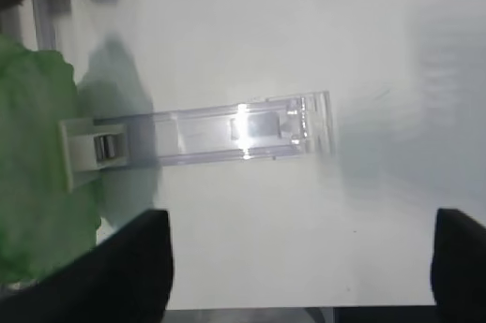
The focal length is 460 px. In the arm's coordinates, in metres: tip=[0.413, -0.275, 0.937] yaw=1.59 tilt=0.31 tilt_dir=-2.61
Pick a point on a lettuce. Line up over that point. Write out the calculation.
Lettuce: pixel (34, 159)
Spot straight below the gripper: (339, 158)
Error right in the picture ≈ -0.141 m
Error up in the picture ≈ 0.006 m
Picture right, in the arm's axes = (cos(yaw), sin(yaw)) = (cos(1.59), sin(1.59)) = (-0.019, 1.000)
Picture up, in the arm's axes = (-sin(yaw), cos(yaw)) = (-1.000, -0.019)
Move = error right * picture right + error up * picture up = -0.141 * (-0.019, 1.000) + 0.006 * (-1.000, -0.019) = (-0.003, -0.141) m
New position = tip + move = (0.413, -0.275) + (-0.003, -0.141) = (0.410, -0.416) m
Length of the move = sqrt((-0.003)^2 + (-0.141)^2) = 0.141 m
Lined up before the move (within 0.02 m)? 0.141 >= 0.02, so no
